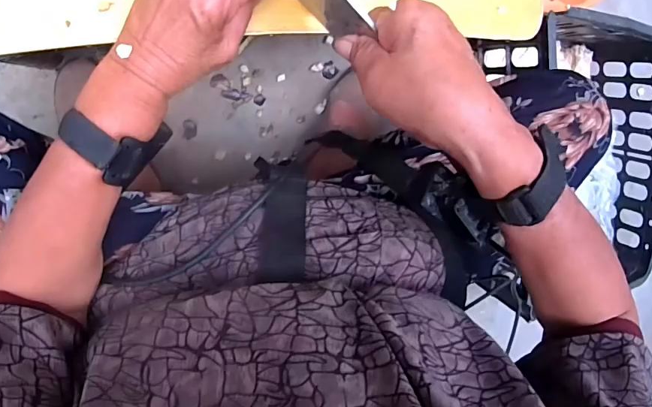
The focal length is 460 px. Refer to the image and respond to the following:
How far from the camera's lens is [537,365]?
0.28 metres

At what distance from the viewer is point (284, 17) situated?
341mm

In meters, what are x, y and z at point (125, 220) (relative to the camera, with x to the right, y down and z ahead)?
(-0.165, 0.017, 0.358)

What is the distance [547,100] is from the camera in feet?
1.37

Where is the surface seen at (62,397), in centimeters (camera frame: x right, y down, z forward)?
(-13.7, 11.1, 20.6)

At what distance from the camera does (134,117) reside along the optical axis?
0.902ft

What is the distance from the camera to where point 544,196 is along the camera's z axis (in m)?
0.24

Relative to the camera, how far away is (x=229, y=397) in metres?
0.22

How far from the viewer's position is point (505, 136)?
23.4 centimetres

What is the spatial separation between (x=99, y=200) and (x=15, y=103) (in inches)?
15.82

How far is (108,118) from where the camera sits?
0.876 ft

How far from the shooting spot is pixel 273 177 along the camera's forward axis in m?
0.37

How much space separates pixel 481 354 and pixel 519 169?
4.63 inches

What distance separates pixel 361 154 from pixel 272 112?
23.5cm

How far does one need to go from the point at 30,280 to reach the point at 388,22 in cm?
26.9

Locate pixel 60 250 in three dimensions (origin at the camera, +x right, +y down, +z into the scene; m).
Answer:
(-0.165, 0.033, 0.256)
